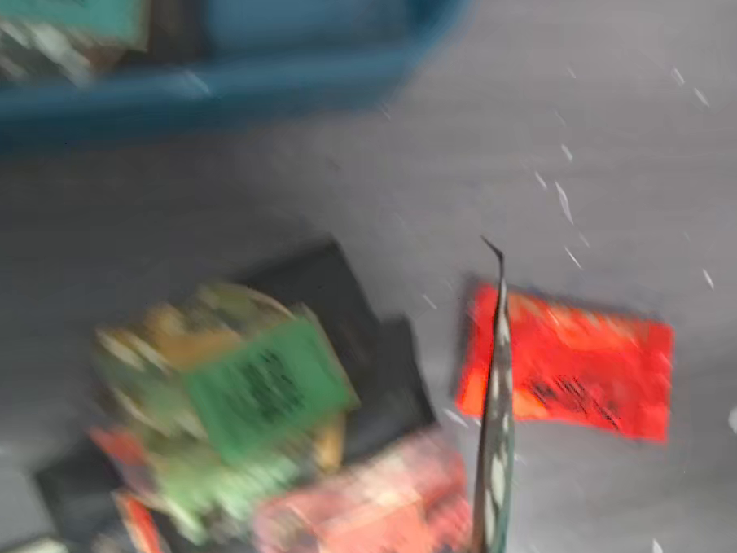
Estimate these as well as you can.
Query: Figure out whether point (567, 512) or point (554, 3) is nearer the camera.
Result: Point (567, 512)
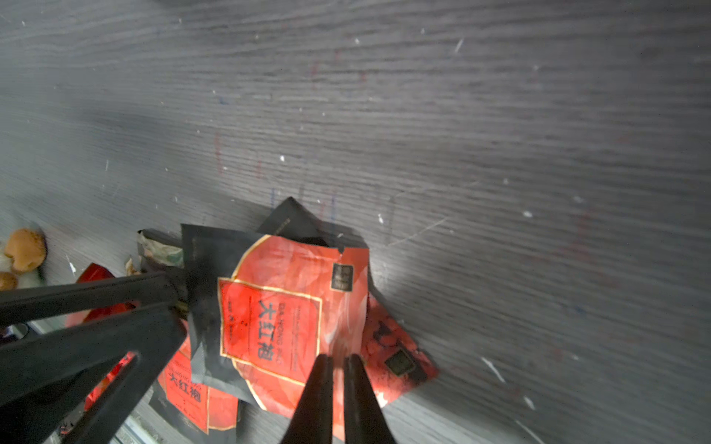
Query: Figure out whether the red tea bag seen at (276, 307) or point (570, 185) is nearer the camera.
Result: Point (570, 185)
